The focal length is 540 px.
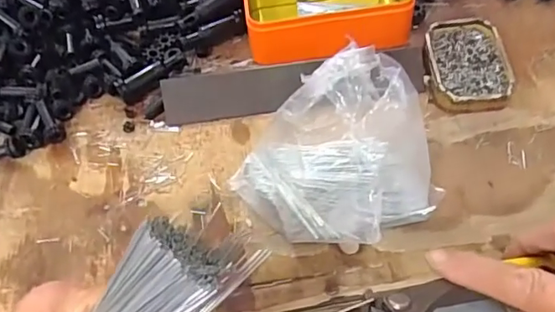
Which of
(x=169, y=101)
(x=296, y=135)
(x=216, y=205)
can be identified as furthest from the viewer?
(x=169, y=101)

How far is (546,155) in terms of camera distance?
15.96 inches

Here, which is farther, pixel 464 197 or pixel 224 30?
pixel 224 30

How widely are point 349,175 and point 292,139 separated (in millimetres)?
47

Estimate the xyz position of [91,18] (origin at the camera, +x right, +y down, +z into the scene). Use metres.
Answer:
(-0.174, -0.129, 0.502)

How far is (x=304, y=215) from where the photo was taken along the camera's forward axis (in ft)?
1.191

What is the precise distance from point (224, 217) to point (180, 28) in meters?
0.182

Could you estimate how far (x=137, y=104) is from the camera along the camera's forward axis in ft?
1.537

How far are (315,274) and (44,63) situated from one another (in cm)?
30.7

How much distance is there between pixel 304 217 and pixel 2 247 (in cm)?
23.1

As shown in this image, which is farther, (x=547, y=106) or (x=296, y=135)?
(x=547, y=106)

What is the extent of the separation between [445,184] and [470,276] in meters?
0.159

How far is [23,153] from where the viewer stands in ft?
1.462

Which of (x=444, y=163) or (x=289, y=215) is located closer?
(x=289, y=215)

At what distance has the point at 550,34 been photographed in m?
0.464

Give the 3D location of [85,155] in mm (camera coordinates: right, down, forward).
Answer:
(-159, 0, 444)

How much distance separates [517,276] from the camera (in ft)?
0.782

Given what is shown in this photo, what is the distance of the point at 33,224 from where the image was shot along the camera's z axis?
1.353 ft

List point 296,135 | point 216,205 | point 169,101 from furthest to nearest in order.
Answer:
1. point 169,101
2. point 216,205
3. point 296,135

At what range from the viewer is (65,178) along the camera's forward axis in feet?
1.423

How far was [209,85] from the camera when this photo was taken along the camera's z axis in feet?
1.487

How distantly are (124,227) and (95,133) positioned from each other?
0.320ft

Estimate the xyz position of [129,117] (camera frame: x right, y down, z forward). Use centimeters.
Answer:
(-12.7, -3.4, 46.1)
